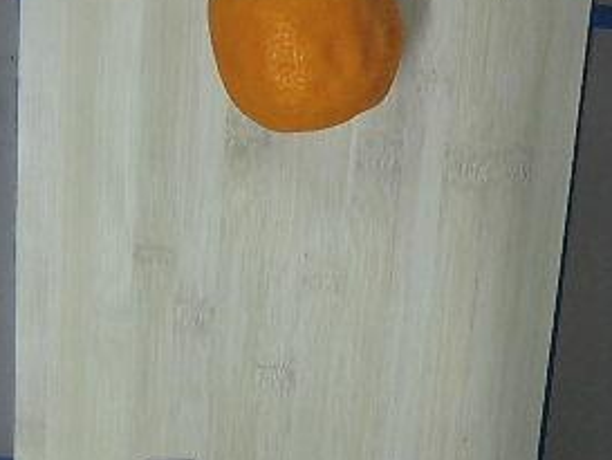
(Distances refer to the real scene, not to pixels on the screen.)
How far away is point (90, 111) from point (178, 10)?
0.199 feet

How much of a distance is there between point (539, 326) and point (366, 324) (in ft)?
0.258

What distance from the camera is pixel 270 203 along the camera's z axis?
47.1cm

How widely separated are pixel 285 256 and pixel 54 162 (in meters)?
0.111

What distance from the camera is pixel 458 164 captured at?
45.3 centimetres

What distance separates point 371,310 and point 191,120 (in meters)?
0.118

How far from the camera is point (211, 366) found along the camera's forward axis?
1.634ft

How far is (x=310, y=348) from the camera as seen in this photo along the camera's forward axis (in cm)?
48.9

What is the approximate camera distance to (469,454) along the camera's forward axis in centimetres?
49.5

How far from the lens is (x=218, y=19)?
0.396m

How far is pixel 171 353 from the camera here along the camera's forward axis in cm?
49.9

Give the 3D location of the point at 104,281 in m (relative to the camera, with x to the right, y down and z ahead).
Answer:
(-0.091, 0.023, 0.493)

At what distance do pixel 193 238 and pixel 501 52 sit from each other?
6.36 inches

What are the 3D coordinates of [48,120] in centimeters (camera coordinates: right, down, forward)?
(-11.4, -4.9, 47.4)

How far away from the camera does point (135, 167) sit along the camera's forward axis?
1.557 ft

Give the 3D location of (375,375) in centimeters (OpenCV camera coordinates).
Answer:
(3.3, 6.7, 48.9)

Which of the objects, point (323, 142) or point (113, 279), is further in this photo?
point (113, 279)

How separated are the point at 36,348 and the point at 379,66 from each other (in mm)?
223

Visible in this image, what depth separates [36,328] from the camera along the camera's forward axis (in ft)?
1.658
